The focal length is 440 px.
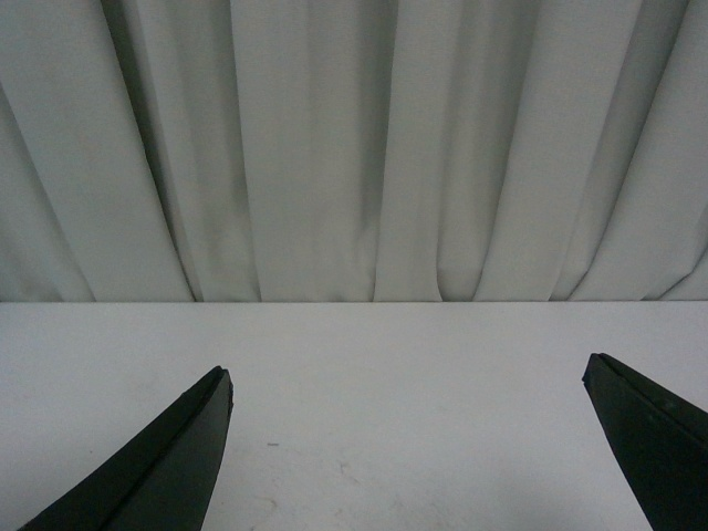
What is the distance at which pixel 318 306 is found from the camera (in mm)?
568

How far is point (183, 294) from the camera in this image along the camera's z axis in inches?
22.32

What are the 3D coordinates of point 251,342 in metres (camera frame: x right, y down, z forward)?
(-0.119, 0.083, 0.510)

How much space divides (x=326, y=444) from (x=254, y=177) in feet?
0.885

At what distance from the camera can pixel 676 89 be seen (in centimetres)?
40.0

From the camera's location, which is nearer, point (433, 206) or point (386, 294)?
point (433, 206)

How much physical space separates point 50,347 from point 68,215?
155 millimetres

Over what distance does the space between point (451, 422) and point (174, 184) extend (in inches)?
14.48

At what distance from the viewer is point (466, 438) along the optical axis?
1.303 ft

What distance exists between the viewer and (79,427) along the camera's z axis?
1.344 ft

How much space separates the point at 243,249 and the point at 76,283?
0.229m

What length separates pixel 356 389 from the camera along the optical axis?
449 millimetres

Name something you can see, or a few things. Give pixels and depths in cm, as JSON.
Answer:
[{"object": "white table", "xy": [387, 354], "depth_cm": 49.4}]

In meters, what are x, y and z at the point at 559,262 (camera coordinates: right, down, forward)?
(0.242, -0.010, 0.519)

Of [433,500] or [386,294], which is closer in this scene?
[433,500]

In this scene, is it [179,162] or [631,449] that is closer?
[631,449]

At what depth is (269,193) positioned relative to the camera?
1.525 feet

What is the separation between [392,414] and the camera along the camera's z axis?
42.2 cm
